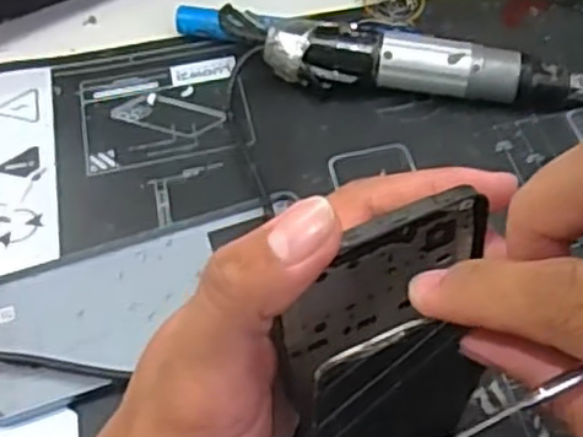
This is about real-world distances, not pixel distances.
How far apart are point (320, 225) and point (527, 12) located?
14.35 inches

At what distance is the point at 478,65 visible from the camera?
45.8 cm

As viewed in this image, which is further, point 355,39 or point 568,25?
point 568,25

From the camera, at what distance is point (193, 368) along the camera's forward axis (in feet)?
0.752

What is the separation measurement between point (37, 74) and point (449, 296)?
37.7 cm

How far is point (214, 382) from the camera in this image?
0.228m

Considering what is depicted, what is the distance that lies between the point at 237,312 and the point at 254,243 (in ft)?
0.060

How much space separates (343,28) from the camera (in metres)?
0.471

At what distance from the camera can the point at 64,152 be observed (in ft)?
1.574

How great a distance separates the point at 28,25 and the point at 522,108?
0.315 m

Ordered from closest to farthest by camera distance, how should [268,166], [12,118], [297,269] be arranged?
[297,269] → [268,166] → [12,118]

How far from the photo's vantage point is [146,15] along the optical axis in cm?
55.3

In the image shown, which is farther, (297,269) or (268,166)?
(268,166)

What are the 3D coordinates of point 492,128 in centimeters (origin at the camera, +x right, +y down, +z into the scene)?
(11.9, -5.3, 47.4)

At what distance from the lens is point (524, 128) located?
472 millimetres

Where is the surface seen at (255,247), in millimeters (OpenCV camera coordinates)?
(-9, 7, 221)

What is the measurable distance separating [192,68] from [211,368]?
1.043 feet

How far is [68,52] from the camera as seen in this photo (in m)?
0.534

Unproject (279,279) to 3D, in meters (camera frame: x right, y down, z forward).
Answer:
(-0.003, 0.016, 0.220)

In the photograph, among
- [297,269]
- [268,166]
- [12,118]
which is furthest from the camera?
[12,118]

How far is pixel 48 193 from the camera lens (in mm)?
464

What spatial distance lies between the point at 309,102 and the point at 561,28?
17.6 cm

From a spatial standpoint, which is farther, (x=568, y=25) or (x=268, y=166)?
(x=568, y=25)
